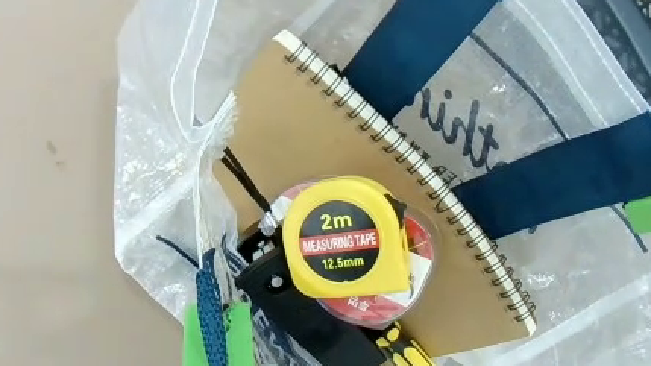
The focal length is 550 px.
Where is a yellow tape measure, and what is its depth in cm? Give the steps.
Pixel: (345, 240)
Endpoints: (283, 241), (404, 232)
Apparent size = √((404 - 283)² + (241 - 232)²) = 121 px
Physical size ≈ 5.0 cm
Depth = focal length · physical size / apparent size = 550 · 5.0 / 121 = 22.7 cm
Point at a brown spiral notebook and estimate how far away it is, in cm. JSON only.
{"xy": [304, 125], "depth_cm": 24.0}
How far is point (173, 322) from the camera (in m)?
0.365
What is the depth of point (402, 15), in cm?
22.0
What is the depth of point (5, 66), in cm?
37.0
